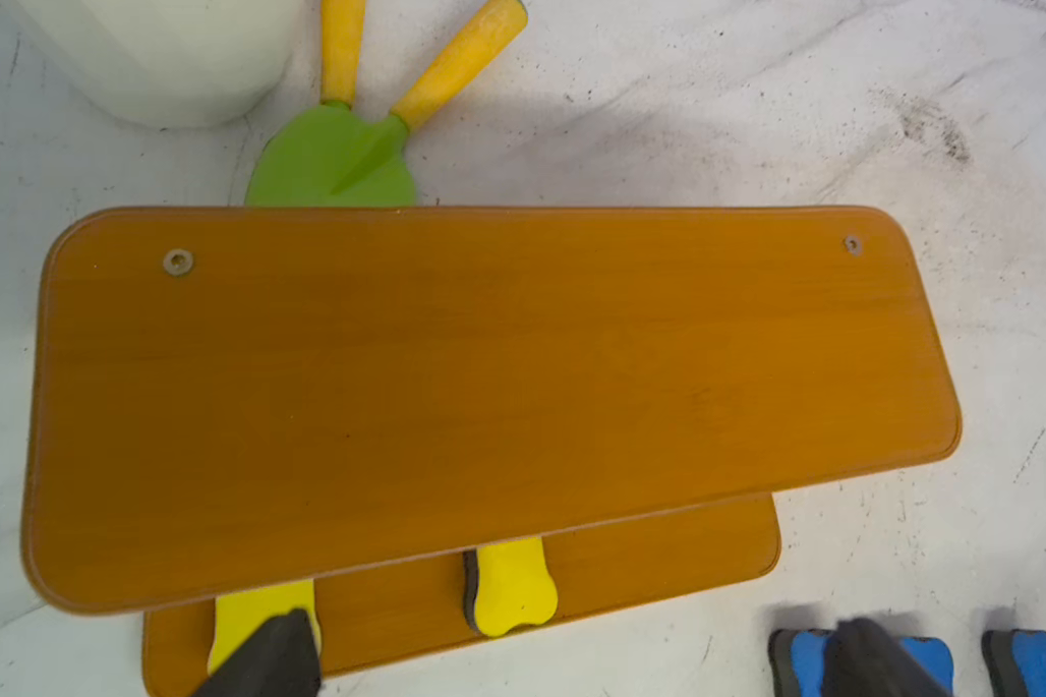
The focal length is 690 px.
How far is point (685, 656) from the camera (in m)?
0.342
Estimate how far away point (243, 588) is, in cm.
17.0
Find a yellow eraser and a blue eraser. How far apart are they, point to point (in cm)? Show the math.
Yellow eraser: at (510, 588), depth: about 29.7 cm
Blue eraser: at (795, 647), depth: about 34.3 cm
Offset in the image plane: about 14.6 cm
Depth offset = 34.3 - 29.7 = 4.6 cm
Distance = sqrt(offset in the image plane^2 + depth offset^2) = sqrt(14.6^2 + 4.6^2) = 15.3 cm
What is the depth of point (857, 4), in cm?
56.7
